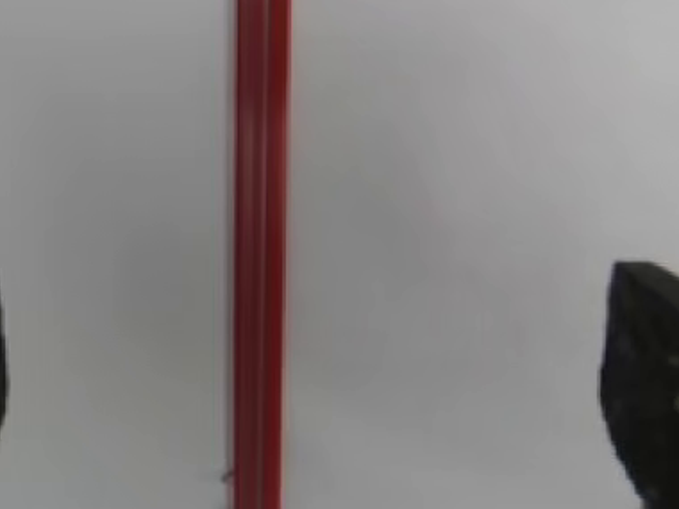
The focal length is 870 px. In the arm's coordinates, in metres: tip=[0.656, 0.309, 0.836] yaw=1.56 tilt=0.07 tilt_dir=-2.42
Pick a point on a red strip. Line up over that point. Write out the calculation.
Red strip: pixel (267, 345)
Where the gripper would land: (314, 170)
Gap right in the image ≈ -0.011 m
Gap up in the image ≈ -0.041 m
Image right, in the arm's axes = (cos(yaw), sin(yaw)) = (cos(1.56), sin(1.56)) = (0.011, 1.000)
Image up, in the arm's axes = (-sin(yaw), cos(yaw)) = (-1.000, 0.011)
Move = gap right × image right + gap up × image up = -0.011 × (0.011, 1.000) + (-0.041) × (-1.000, 0.011) = (0.041, -0.011) m
Target = tip + move = (0.656, 0.309) + (0.041, -0.011) = (0.697, 0.298) m
Length of the move = √(0.041² + (-0.011)²) = 0.042 m
Lined up before moving (within 0.02 m)? 0.042 ≥ 0.02, so no
